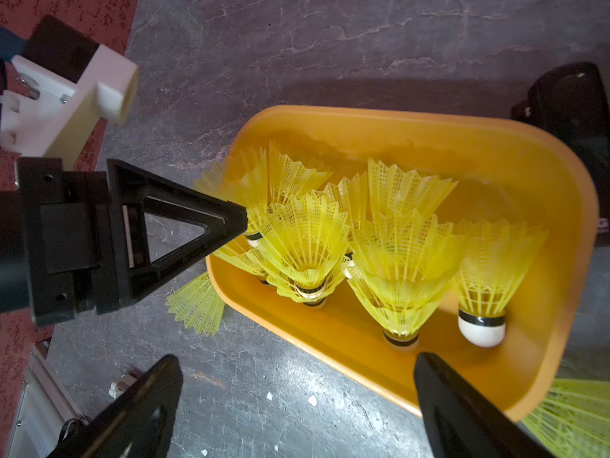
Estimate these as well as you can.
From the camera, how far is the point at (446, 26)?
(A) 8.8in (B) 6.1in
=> (A)
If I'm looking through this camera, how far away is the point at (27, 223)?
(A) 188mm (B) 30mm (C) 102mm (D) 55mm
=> (C)
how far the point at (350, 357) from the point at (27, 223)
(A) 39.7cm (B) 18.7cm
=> (B)
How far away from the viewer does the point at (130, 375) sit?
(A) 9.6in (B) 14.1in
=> (B)
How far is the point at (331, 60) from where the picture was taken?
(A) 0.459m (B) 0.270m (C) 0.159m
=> (B)
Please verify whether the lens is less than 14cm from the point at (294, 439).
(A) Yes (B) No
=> (B)
